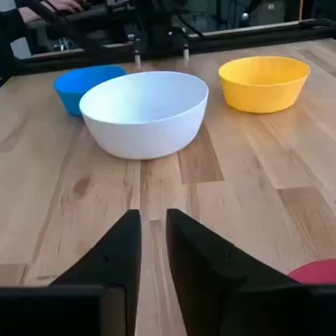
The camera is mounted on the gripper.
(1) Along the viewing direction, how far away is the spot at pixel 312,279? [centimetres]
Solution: 18.2 centimetres
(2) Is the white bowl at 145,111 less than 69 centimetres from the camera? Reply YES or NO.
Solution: YES
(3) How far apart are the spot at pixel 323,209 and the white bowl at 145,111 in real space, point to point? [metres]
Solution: 0.254 metres
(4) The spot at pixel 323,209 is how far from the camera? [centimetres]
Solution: 28.4 centimetres
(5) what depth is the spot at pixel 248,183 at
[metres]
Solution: 0.316 metres
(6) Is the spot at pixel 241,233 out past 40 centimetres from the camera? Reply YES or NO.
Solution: NO
